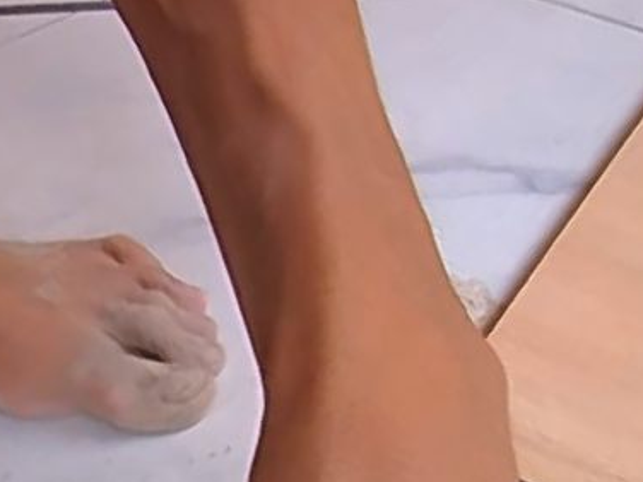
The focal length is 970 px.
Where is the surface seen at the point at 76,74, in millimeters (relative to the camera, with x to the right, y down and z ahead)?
(-160, -112, 676)

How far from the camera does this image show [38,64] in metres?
0.686

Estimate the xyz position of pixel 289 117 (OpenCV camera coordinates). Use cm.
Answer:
(-0.6, -2.6, 20.5)

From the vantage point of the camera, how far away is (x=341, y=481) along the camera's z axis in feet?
0.527

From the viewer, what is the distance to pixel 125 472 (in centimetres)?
38.6

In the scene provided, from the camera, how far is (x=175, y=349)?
41.0 cm

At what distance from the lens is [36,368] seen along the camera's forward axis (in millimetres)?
396

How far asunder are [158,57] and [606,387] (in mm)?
213

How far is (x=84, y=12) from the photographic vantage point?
0.709 meters

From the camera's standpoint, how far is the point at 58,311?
413 millimetres

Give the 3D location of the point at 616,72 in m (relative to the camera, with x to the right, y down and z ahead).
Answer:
(0.181, -0.104, 0.573)

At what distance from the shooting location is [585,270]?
405 mm

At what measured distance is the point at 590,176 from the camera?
48.4 cm
